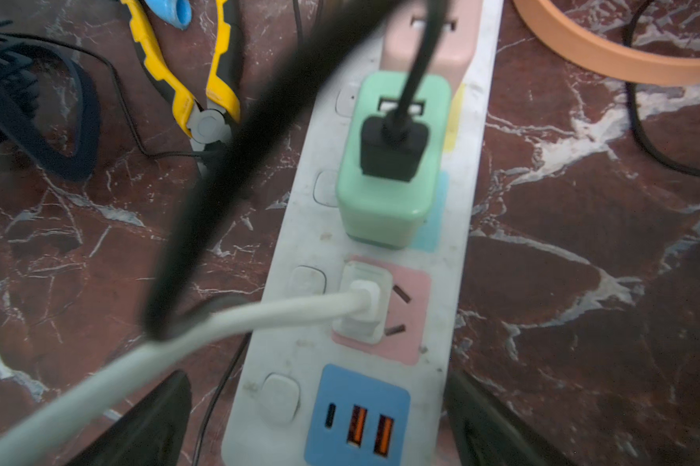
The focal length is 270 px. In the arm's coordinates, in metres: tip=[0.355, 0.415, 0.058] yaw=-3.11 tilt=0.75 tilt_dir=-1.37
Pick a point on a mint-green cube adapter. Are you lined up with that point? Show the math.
Mint-green cube adapter: pixel (385, 207)
Going straight down, the gripper lands at: (322, 377)
Error right in the picture ≈ 0.024 m
Error up in the picture ≈ 0.047 m
Picture right, in the arm's axes = (cos(yaw), sin(yaw)) = (cos(-3.11), sin(-3.11)) = (-1.000, -0.032)
Picture up, in the arm's axes = (-sin(yaw), cos(yaw)) = (0.032, -1.000)
Move = error right × picture right + error up × picture up = 0.024 × (-1.000, -0.032) + 0.047 × (0.032, -1.000) = (-0.022, -0.048) m
Target = tip + move = (0.355, 0.415) + (-0.022, -0.048) = (0.333, 0.367) m
Distance to move = √((-0.022)² + (-0.048)²) = 0.053 m
Lined up (within 0.02 m)? 0.053 ≥ 0.02, so no
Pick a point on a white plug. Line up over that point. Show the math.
White plug: pixel (361, 327)
Going straight down, the gripper lands at: (322, 377)
Error right in the picture ≈ 0.017 m
Error up in the picture ≈ 0.017 m
Picture right, in the arm's axes = (cos(yaw), sin(yaw)) = (cos(-3.11), sin(-3.11)) = (-1.000, -0.032)
Picture up, in the arm's axes = (-sin(yaw), cos(yaw)) = (0.032, -1.000)
Move = error right × picture right + error up × picture up = 0.017 × (-1.000, -0.032) + 0.017 × (0.032, -1.000) = (-0.016, -0.018) m
Target = tip + move = (0.355, 0.415) + (-0.016, -0.018) = (0.339, 0.397) m
Distance to move = √((-0.016)² + (-0.018)²) = 0.024 m
Lined up already (within 0.02 m)? 0.024 ≥ 0.02, so no
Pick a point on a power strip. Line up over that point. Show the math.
Power strip: pixel (293, 412)
Going straight down, the gripper lands at: (322, 377)
Error right in the picture ≈ -0.011 m
Error up in the picture ≈ -0.013 m
Picture right, in the arm's axes = (cos(yaw), sin(yaw)) = (cos(-3.11), sin(-3.11)) = (-1.000, -0.032)
Picture up, in the arm's axes = (-sin(yaw), cos(yaw)) = (0.032, -1.000)
Move = error right × picture right + error up × picture up = -0.011 × (-1.000, -0.032) + (-0.013) × (0.032, -1.000) = (0.011, 0.013) m
Target = tip + move = (0.355, 0.415) + (0.011, 0.013) = (0.366, 0.428) m
Distance to move = √(0.011² + 0.013²) = 0.017 m
Lined up already (within 0.02 m)? 0.017 < 0.02, so yes
